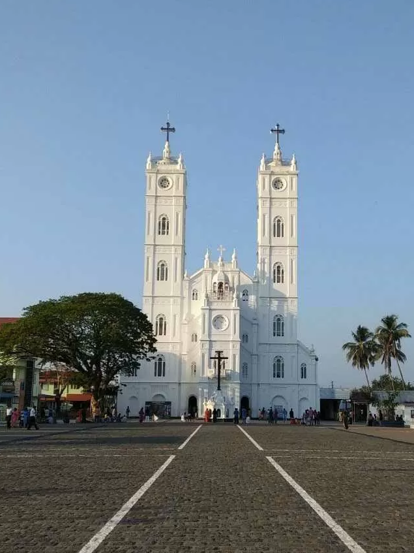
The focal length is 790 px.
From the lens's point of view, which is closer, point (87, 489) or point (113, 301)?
point (87, 489)

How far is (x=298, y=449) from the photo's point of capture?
26.0 meters

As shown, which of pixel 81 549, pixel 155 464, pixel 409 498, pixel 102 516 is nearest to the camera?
pixel 81 549

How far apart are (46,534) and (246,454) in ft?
49.1

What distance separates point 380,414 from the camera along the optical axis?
7630cm

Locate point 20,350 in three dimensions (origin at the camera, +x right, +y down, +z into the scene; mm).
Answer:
(-14031, 5637, 59532)

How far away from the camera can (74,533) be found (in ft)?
27.7

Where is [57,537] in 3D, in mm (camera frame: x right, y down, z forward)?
(-1563, 2720, 8212)

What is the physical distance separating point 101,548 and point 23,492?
519cm

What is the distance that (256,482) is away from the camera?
1400 centimetres

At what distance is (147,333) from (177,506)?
2216 inches

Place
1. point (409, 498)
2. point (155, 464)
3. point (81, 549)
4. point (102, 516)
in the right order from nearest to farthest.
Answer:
point (81, 549) < point (102, 516) < point (409, 498) < point (155, 464)

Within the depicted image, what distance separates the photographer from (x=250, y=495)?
12069 millimetres

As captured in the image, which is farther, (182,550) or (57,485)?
(57,485)

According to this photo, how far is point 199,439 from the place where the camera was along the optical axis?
3394cm

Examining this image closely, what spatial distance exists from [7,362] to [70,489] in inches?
2002

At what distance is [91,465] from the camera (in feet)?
58.6

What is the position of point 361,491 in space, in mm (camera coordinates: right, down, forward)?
(2490, 3473, 12537)

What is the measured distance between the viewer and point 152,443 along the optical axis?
28.9m

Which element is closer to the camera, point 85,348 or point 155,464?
point 155,464

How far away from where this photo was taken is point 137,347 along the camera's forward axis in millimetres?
63502

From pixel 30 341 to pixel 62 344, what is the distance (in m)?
2.89

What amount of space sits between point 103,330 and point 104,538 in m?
53.6
